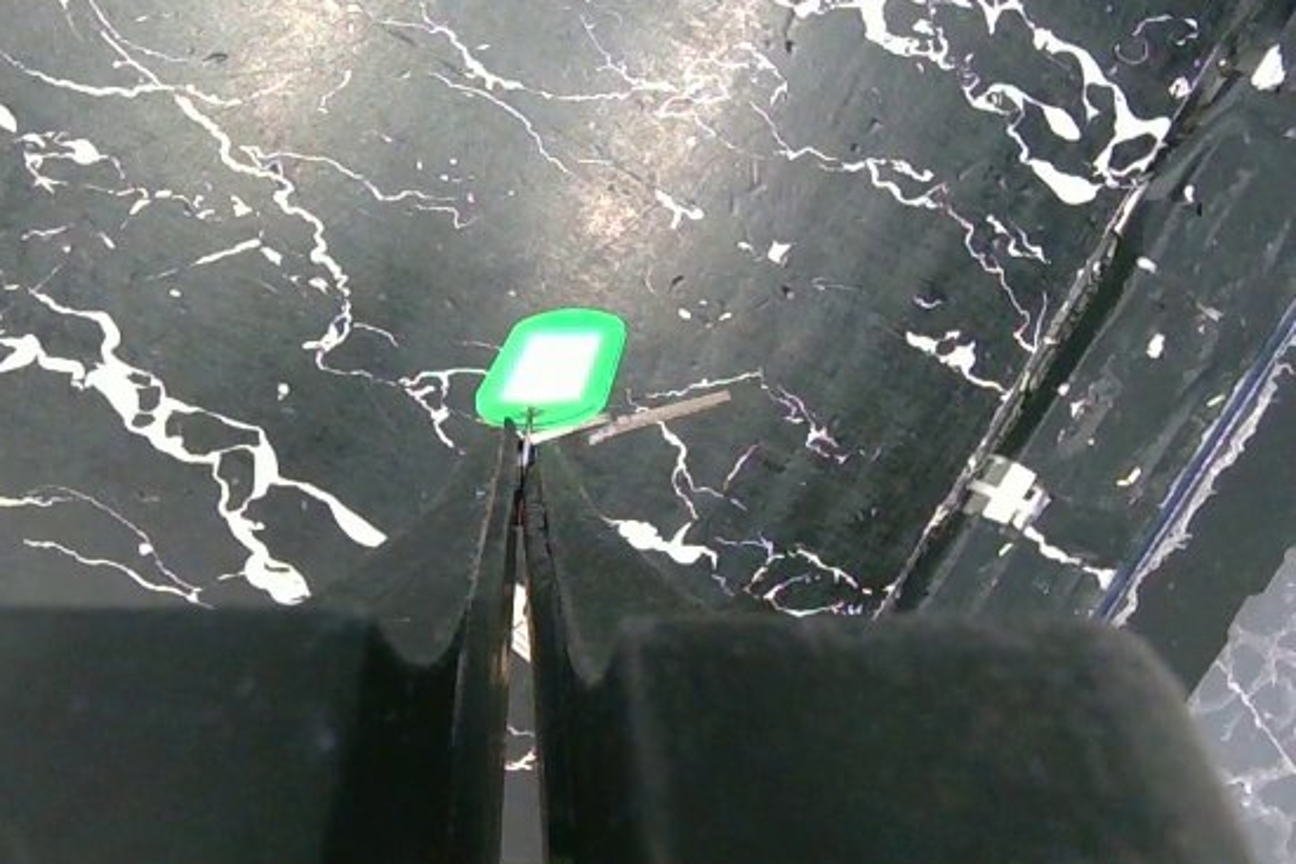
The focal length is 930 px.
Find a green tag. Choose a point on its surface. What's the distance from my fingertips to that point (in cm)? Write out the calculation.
Where the fingertips would meet: at (513, 456), depth ≈ 14.9 cm
Green tag: at (559, 356), depth ≈ 15.5 cm
Ahead = object depth - fingertip depth = 15.5 - 14.9 = 0.6 cm
Right of the fingertips ≈ 0.8 cm
Down from the fingertips ≈ -1.6 cm
Total distance = √(ahead² + right² + down²) = √(0.6² + 0.8² + (-1.6)²) = 1.9 cm
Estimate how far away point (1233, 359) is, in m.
0.31
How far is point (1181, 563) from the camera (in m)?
0.32
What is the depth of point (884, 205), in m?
0.28
